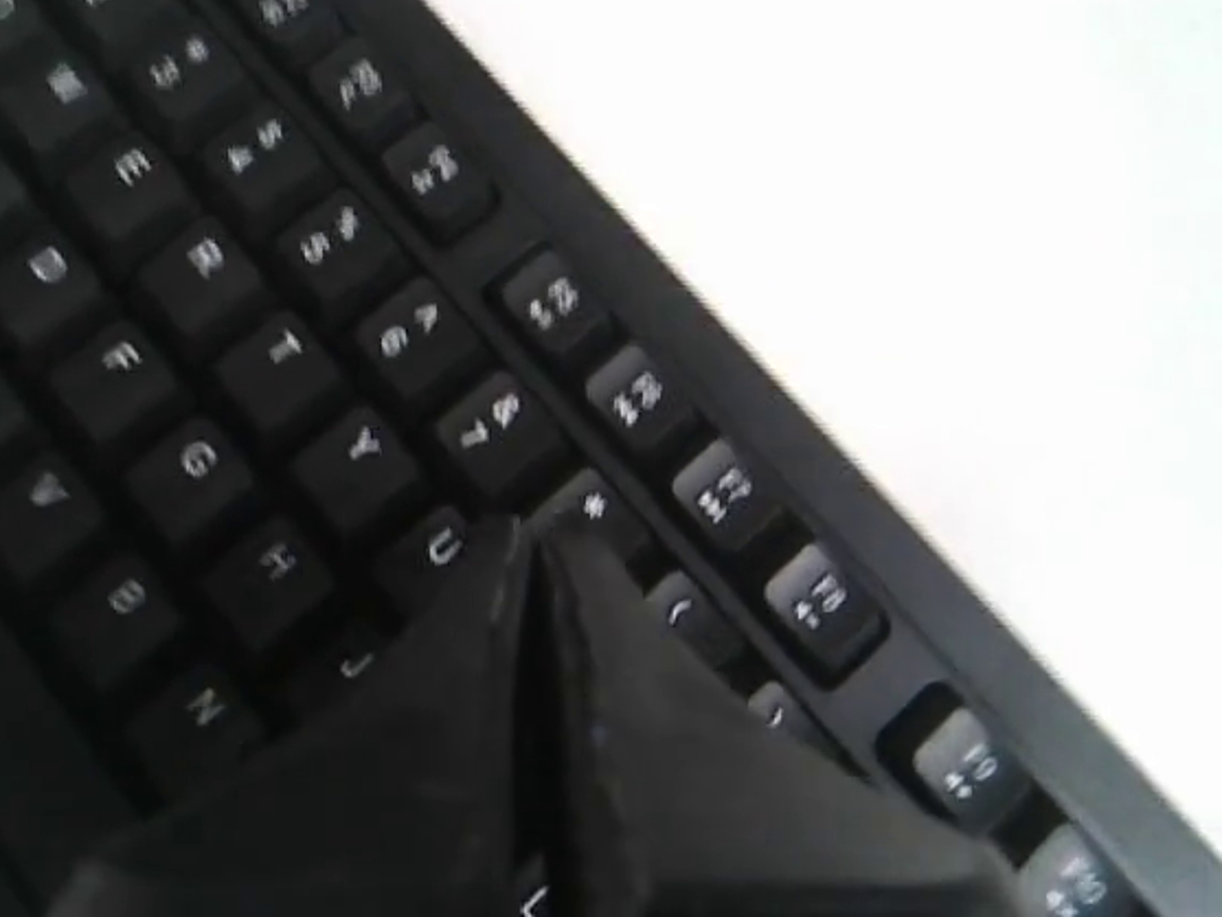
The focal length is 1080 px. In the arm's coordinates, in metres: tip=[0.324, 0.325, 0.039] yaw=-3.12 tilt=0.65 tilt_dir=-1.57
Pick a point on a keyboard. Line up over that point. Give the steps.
Keyboard: at (150, 284)
Spot straight below the gripper: (520, 655)
Gap right in the picture ≈ -0.056 m
Gap up in the picture ≈ 0.053 m
Picture right, in the arm's axes = (cos(yaw), sin(yaw)) = (cos(-3.12), sin(-3.12)) = (-1.000, -0.022)
Picture up, in the arm's axes = (-sin(yaw), cos(yaw)) = (0.022, -1.000)
Move = gap right × picture right + gap up × picture up = -0.056 × (-1.000, -0.022) + 0.053 × (0.022, -1.000) = (0.057, -0.052) m
New position = tip + move = (0.324, 0.325) + (0.057, -0.052) = (0.381, 0.273) m
Length of the move = √(0.057² + (-0.052)²) = 0.077 m
Lined up already (within 0.02 m)? 0.077 ≥ 0.02, so no
